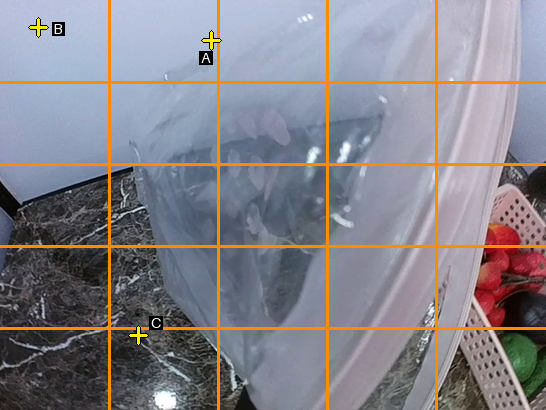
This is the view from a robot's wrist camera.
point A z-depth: 16.1 inches
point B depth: 11.5 inches
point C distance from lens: 13.1 inches
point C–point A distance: 17.5 inches
